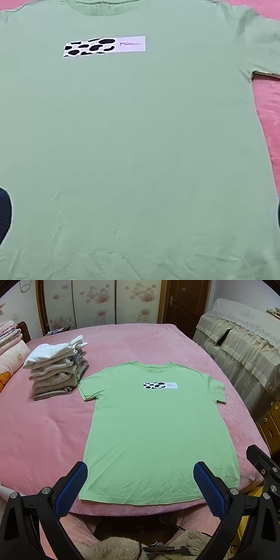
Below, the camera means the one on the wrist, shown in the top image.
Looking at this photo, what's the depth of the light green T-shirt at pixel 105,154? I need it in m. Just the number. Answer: 0.390
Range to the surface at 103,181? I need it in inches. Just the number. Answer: 14.5
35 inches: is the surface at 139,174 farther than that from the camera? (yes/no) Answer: No
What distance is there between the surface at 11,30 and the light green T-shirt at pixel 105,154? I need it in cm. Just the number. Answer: 33.7
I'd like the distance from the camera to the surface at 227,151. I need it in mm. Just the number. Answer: 384
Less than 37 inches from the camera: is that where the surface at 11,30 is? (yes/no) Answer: Yes
